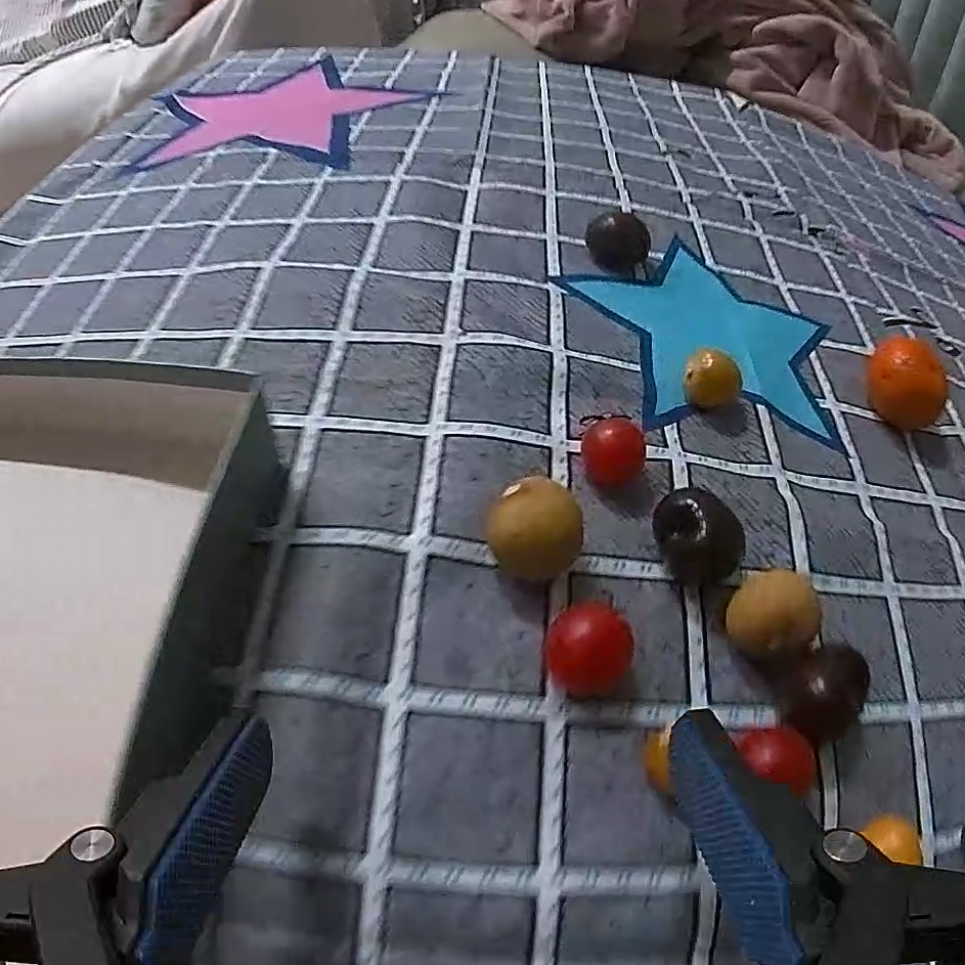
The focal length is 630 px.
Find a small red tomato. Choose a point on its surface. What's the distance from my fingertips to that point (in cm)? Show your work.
Where the fingertips would meet: at (468, 713), depth ≈ 13.1 cm
Small red tomato: at (584, 651), depth ≈ 14.5 cm
Forward = object depth - fingertip depth = 14.5 - 13.1 = 1.4 cm
Right of the fingertips ≈ 2.7 cm
Down from the fingertips ≈ -1.1 cm
Total distance = sqrt(forward^2 + right^2 + down^2) = sqrt(1.4^2 + 2.7^2 + (-1.1)^2) = 3.2 cm
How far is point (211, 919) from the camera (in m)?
0.119
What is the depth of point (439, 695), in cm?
15.3
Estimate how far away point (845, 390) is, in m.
0.230
